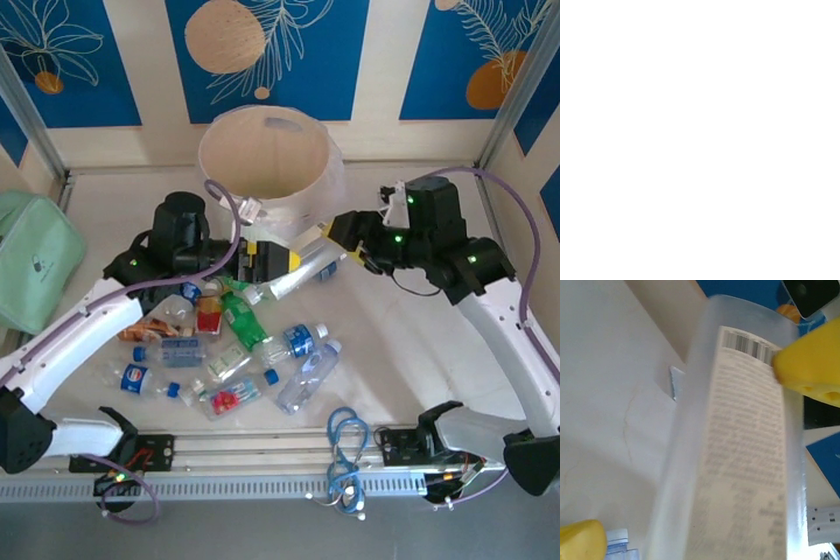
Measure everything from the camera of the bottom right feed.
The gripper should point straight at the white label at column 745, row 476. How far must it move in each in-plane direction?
0.2 inches to the right, 0.8 inches up.
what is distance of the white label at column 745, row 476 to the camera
3.6 inches.
